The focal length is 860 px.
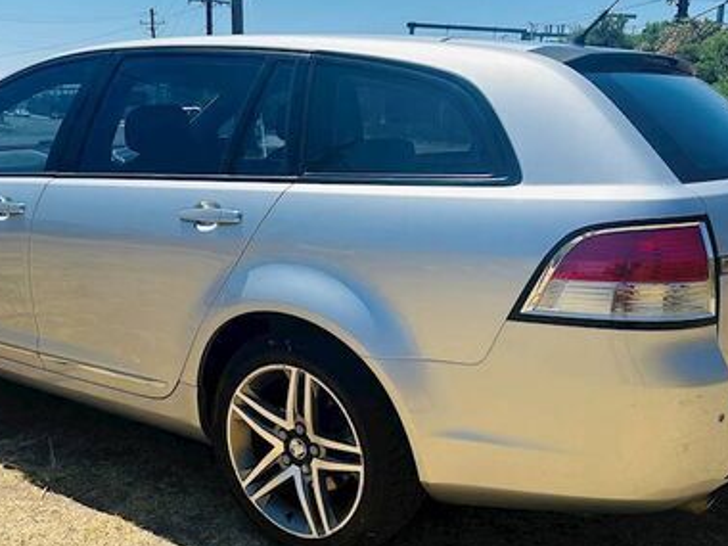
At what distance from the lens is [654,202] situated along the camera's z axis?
2212mm

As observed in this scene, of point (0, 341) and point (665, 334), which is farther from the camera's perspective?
point (0, 341)

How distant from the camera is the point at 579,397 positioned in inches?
88.0

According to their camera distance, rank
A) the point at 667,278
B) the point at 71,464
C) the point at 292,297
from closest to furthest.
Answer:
the point at 667,278, the point at 292,297, the point at 71,464

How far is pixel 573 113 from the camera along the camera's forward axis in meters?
2.41

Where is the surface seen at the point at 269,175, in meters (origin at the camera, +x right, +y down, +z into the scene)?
(-0.31, -0.32, 2.81)

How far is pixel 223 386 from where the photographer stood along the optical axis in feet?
9.48

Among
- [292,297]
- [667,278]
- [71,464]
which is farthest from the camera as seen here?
[71,464]

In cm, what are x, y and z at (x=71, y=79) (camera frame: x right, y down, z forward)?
(-120, -79, 355)

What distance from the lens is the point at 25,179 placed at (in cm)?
348

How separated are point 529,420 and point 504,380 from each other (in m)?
0.13

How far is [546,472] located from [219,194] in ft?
4.50

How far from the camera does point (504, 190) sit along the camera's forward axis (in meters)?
2.35

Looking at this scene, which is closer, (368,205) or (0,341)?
(368,205)

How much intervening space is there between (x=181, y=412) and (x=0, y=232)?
3.73 ft

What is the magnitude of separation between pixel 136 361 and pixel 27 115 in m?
1.29

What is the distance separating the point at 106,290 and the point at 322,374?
1026 mm

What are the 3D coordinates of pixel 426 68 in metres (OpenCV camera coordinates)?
(0.19, -0.62, 2.64)

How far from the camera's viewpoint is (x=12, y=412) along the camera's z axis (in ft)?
13.4

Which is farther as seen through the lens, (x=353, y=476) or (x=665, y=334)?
(x=353, y=476)

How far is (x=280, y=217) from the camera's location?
2.70 metres

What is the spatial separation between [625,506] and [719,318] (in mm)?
562

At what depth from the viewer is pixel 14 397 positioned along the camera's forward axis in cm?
429
